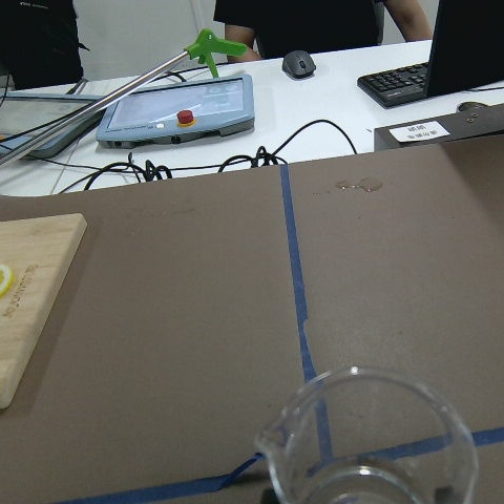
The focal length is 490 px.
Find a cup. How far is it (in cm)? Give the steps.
Location: (365, 435)
Edge pixels: (257, 435), (470, 435)
Size in pixels = 470 - 257 = 213 px
Physical size ≈ 14.1 cm
Distance from the camera = focal length * physical size / size in pixels = 490 * 14.1 / 213 = 32.4 cm
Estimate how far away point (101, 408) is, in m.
0.374
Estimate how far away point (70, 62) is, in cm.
129.1
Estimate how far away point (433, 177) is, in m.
0.583
